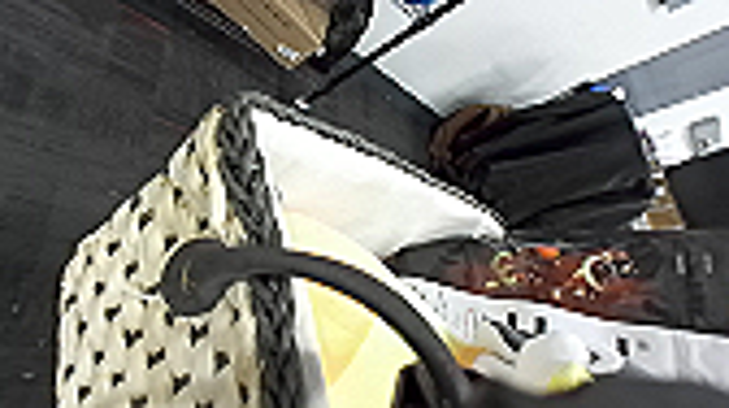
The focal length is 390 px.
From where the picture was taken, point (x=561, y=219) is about 142.0 cm away.
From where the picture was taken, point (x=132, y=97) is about 98.6 cm away.
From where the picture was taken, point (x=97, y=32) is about 96.0 cm away.
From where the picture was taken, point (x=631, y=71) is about 187.9 cm away.
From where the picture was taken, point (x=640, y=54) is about 172.3 cm away.
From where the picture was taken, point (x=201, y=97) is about 114.4 cm away.
